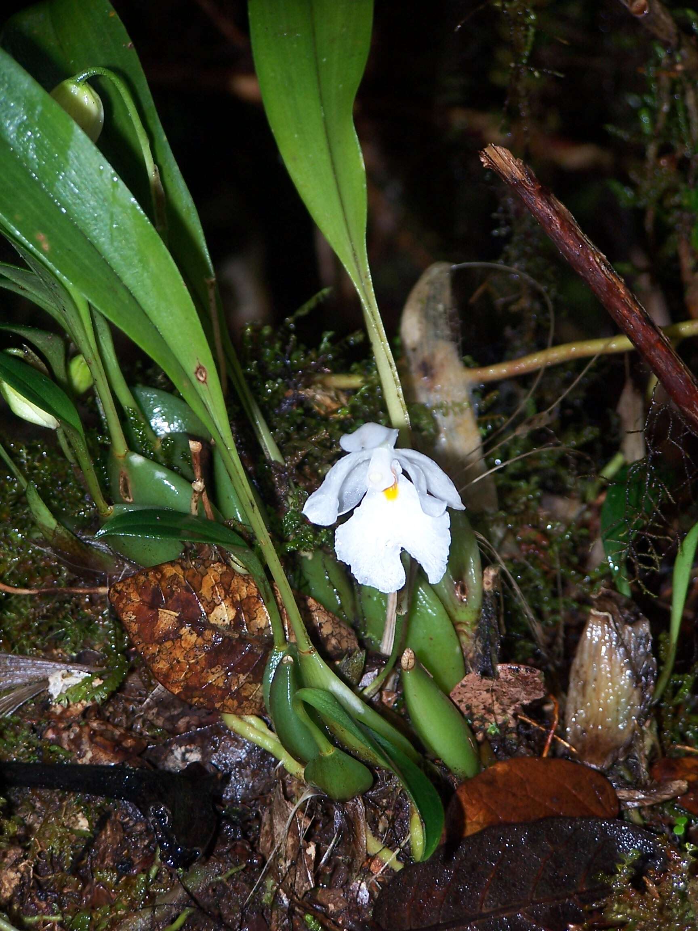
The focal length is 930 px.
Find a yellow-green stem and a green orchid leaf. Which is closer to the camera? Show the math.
Yellow-green stem: pixel (99, 375), depth ≈ 22.1 cm
Green orchid leaf: pixel (383, 759), depth ≈ 19.9 cm
Comparison: 19.9 < 22.1
Closer: green orchid leaf
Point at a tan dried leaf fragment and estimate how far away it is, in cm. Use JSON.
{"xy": [610, 682], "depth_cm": 24.5}
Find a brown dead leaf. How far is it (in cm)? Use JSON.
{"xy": [530, 794], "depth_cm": 23.0}
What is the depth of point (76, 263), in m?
0.193
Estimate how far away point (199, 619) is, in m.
0.228
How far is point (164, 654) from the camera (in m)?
0.226
